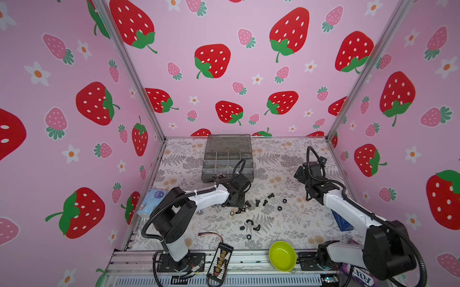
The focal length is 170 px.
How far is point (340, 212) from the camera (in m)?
0.549
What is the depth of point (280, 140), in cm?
122.1
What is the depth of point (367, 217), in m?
0.474
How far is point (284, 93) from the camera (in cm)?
99.6
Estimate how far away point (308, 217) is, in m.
0.882
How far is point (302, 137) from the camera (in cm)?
124.5
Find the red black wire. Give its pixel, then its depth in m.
(199, 234), 0.833 m
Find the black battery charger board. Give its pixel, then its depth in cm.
(221, 260), 73.8 cm
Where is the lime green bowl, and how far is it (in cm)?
(282, 256), 76.6 cm
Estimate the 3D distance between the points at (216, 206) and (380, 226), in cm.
67.1
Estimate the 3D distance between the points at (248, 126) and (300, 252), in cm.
78.4
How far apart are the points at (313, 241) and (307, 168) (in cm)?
37.8
